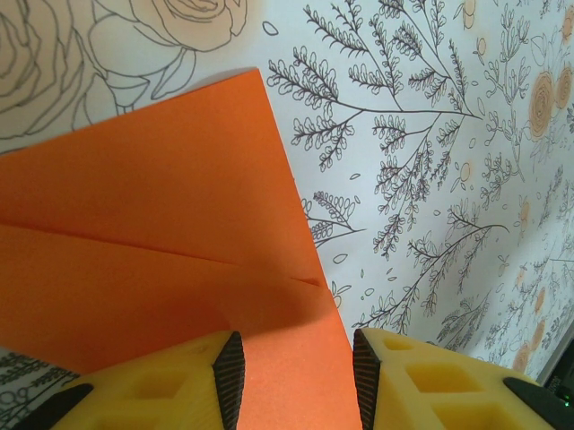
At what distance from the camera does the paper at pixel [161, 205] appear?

About 3.0 inches.

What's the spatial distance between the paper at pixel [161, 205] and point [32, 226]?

About 0.9 inches.

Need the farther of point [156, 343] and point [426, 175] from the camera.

Point [426, 175].

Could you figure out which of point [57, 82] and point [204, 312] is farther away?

Point [204, 312].

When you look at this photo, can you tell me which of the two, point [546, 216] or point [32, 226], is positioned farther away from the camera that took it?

Point [546, 216].

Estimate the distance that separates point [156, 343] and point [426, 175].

About 4.5 inches.

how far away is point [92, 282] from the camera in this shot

About 2.7 inches.

